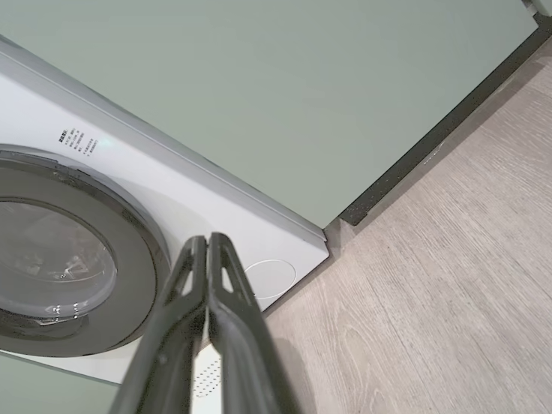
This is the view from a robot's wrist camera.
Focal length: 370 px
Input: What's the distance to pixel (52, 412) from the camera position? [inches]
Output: 36.3 in.
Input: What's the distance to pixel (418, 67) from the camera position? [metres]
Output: 0.540 m.
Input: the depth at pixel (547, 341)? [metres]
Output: 0.460 m.
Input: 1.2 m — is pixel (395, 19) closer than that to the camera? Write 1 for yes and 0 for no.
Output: 1
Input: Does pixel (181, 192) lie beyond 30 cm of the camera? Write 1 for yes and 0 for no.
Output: 1
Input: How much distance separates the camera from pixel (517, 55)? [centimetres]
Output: 59.1 cm.
